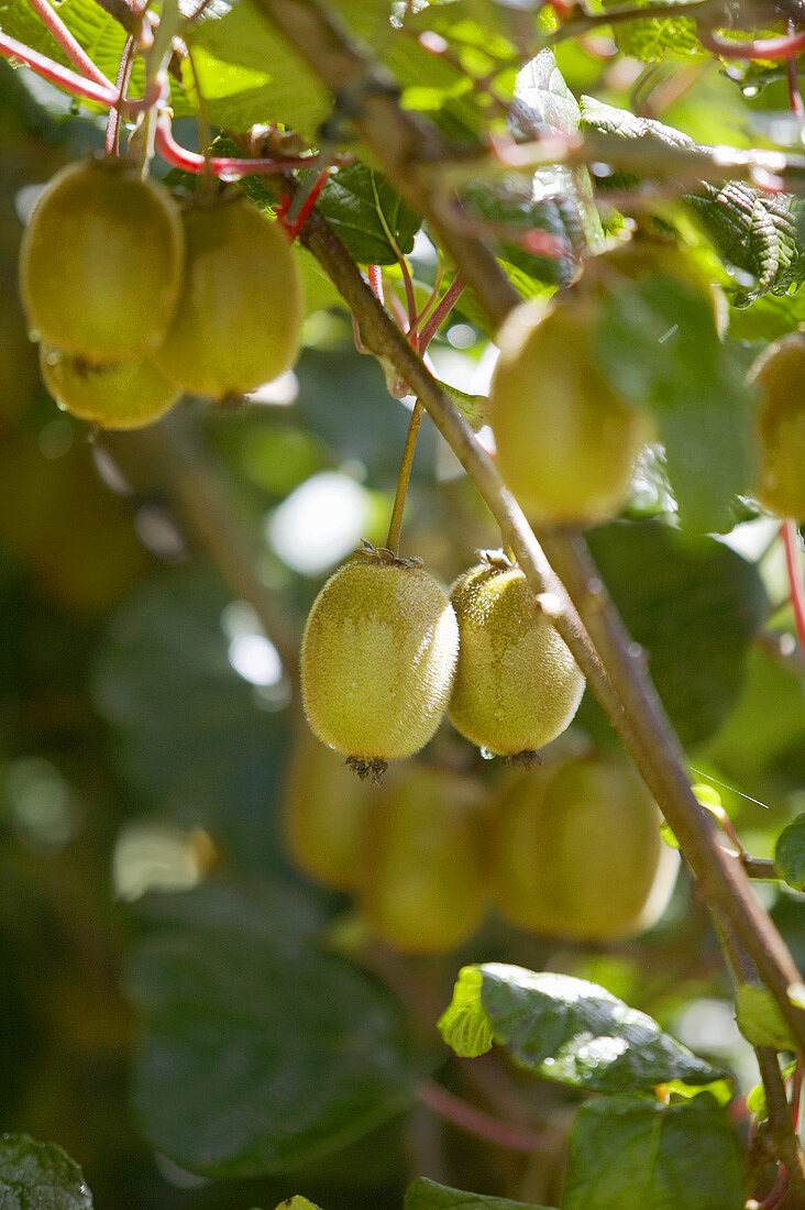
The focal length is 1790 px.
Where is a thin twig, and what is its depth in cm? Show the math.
Location: (404, 479)
Opposite edges: (392, 552), (418, 399)
Apparent span = √((418 − 392)² + (552 − 399)²) = 155 px
Physical span ≈ 4.7 cm
Depth = focal length × physical span ÷ apparent span = 1790 × 4.7 ÷ 155 = 54.3 cm
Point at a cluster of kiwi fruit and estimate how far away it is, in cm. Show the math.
Location: (483, 848)
Opposite edges: (284, 831), (675, 867)
Apparent span = √((675 − 284)² + (867 − 831)²) = 393 px
Physical span ≈ 16.6 cm
Depth = focal length × physical span ÷ apparent span = 1790 × 16.6 ÷ 393 = 75.6 cm
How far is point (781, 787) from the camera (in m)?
0.88
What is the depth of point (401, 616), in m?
0.53
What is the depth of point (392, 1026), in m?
0.81
